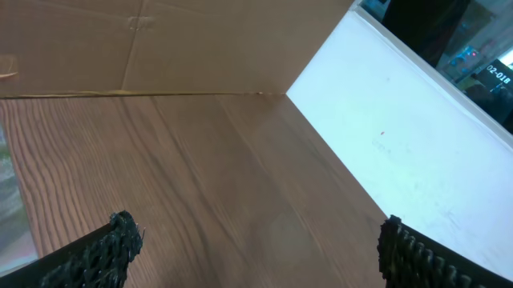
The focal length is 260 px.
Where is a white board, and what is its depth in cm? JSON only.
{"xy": [401, 136], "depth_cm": 74.7}
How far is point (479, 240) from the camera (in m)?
0.659
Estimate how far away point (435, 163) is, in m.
0.699
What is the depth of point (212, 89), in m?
0.731
